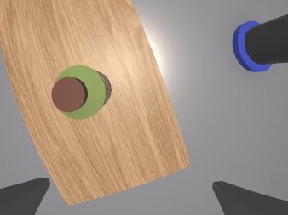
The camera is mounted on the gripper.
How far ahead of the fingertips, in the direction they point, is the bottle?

5.5 centimeters

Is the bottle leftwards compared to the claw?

yes

